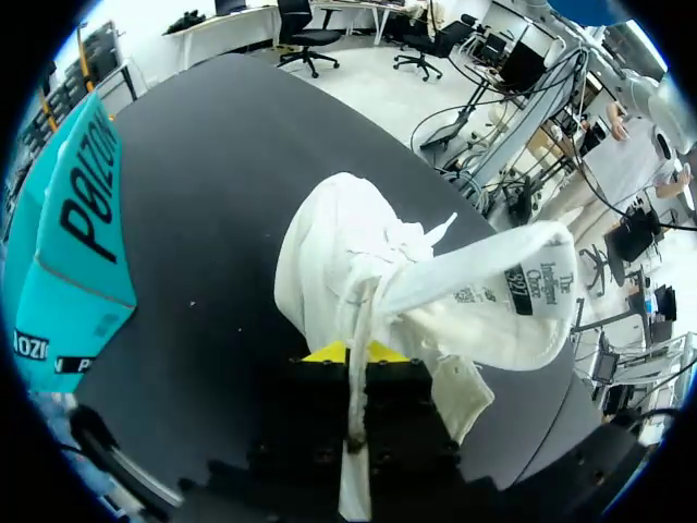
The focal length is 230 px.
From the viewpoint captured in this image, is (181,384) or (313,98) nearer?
(181,384)

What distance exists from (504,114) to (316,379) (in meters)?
1.742

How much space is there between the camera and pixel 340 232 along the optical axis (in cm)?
14.1

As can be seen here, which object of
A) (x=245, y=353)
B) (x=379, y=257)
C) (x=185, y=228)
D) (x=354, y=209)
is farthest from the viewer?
(x=185, y=228)

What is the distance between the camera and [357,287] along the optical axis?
0.118m

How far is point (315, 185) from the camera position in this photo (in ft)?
0.861

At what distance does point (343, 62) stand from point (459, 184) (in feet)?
6.881

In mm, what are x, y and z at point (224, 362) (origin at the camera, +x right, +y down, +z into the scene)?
(-122, 101, 176)

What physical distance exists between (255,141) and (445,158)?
93.0cm

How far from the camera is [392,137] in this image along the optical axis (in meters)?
0.325

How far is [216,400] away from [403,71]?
3.035 metres

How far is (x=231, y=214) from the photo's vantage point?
9.10 inches

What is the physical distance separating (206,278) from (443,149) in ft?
3.589

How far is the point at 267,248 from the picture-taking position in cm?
22.4

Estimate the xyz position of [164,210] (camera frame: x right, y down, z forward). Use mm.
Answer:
(-243, -58, 216)

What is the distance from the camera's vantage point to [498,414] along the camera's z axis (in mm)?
195

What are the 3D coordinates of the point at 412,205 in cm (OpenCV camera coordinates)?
(7.3, -6.4, 27.7)

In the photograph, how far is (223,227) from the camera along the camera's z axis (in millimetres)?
224

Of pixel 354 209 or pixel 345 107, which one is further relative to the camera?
pixel 345 107

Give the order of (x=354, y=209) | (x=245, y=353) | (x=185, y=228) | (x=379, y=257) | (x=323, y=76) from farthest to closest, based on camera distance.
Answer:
1. (x=323, y=76)
2. (x=185, y=228)
3. (x=245, y=353)
4. (x=354, y=209)
5. (x=379, y=257)

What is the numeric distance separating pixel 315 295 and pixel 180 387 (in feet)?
0.622

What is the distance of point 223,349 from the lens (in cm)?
18.0
